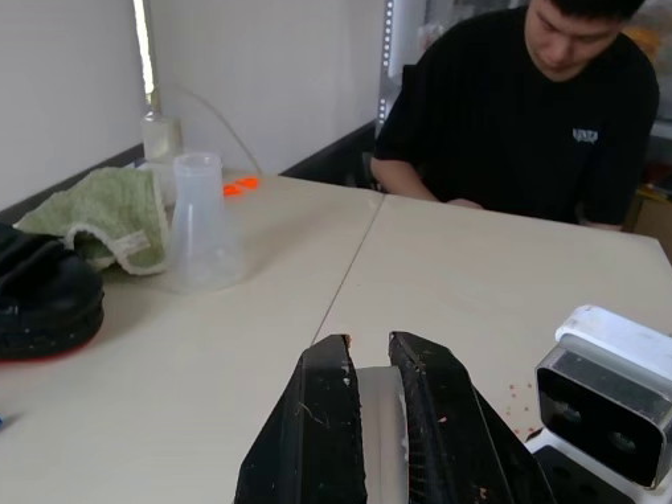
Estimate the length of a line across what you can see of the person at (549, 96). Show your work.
Actual size ≈ 47.1 cm
Edges: (403, 73), (657, 113)
Size in pixels = √((657 - 403)² + (113 - 73)²) = 257 px
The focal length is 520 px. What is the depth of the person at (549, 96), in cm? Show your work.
Depth = focal length · actual size / size in pixels = 520 · 47.1 / 257 = 95.3 cm
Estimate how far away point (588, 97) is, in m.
0.929
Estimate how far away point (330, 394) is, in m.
0.074
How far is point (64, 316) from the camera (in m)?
0.437
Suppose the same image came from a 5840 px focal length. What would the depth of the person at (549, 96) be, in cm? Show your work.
Depth = focal length · actual size / size in pixels = 5840 · 47.1 / 257 = 1070.3 cm
